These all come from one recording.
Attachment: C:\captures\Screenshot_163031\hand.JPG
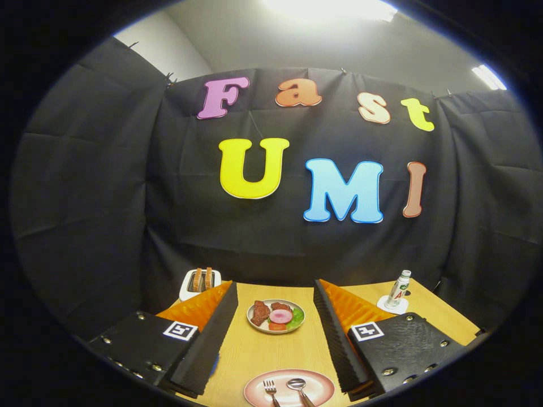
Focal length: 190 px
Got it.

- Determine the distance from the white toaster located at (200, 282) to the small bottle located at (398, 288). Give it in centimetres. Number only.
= 71.7
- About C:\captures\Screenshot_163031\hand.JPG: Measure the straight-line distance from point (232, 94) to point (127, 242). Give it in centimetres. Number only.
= 97.0
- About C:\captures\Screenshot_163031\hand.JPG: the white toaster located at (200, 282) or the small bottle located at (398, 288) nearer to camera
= white toaster
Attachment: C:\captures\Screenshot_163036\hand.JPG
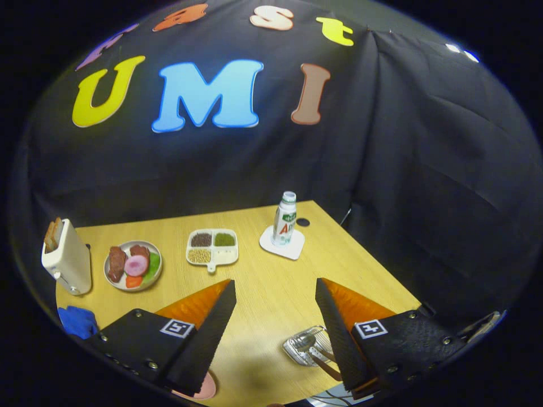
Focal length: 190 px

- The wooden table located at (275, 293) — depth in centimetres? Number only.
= 43.2
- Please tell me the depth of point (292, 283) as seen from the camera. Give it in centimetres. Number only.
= 47.0
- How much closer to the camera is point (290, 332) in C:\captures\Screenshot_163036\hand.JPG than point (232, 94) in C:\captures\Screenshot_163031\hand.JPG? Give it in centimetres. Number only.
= 45.6
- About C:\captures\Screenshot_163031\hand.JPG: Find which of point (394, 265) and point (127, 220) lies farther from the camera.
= point (394, 265)
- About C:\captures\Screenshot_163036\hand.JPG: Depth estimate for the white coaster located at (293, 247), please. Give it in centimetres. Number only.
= 61.0
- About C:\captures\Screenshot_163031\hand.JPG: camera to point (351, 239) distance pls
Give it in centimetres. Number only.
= 77.3
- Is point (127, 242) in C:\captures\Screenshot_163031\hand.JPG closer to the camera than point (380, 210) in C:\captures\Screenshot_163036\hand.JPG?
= Yes.
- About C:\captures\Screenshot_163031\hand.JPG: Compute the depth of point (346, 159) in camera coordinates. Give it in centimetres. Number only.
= 75.1
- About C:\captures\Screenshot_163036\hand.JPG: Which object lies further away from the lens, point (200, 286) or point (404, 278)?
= point (404, 278)
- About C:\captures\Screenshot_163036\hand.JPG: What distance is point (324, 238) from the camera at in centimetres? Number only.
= 68.7
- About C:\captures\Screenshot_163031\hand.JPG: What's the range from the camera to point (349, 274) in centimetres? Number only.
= 78.9
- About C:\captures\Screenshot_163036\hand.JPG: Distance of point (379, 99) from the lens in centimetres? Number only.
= 65.2
